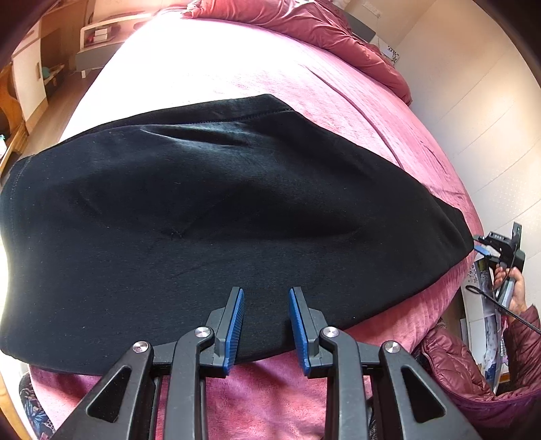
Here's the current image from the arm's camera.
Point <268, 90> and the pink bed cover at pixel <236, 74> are 0.064 m apart.
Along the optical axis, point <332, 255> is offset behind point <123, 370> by 0.123 m.
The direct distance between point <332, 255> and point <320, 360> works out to 0.116 m.
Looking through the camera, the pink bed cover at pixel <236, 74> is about 0.263 m away.
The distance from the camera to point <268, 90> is 0.267 m.
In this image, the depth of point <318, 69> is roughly 0.432 m.
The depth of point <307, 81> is 0.342 m.
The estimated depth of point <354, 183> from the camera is 0.213 m.
